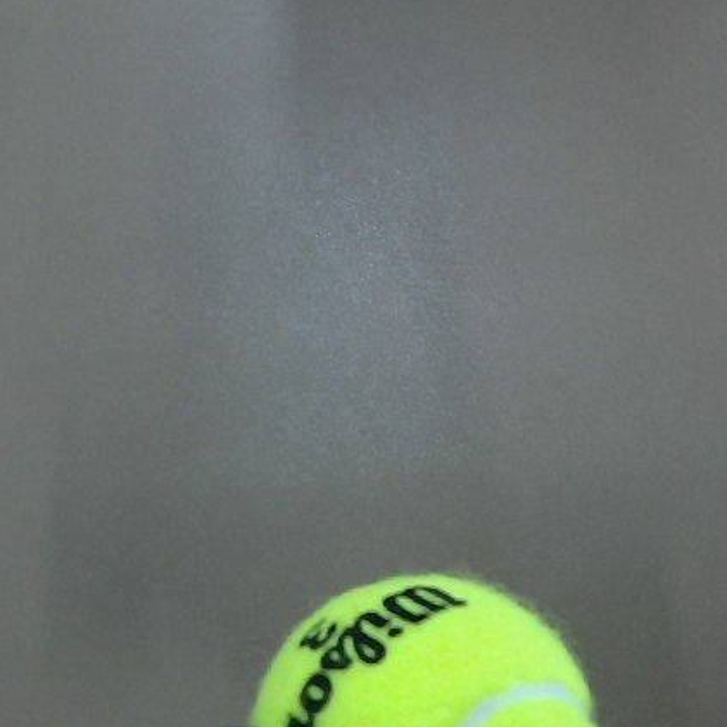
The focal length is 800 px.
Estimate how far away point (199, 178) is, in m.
0.243
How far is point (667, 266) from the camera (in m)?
0.230
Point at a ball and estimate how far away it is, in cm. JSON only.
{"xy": [410, 660], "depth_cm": 13.2}
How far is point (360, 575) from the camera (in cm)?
19.7
